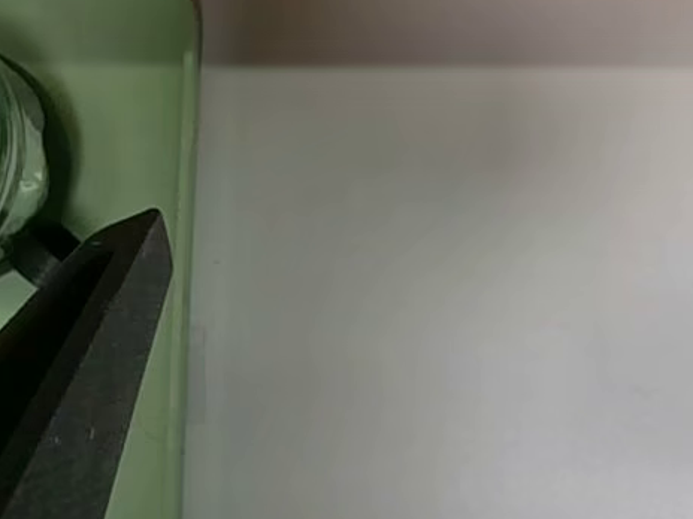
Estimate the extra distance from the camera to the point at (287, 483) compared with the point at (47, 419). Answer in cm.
That's about 21.9 cm.

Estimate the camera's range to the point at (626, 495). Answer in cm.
The depth is 29.2 cm.

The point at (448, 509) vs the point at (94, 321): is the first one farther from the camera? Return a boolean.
true

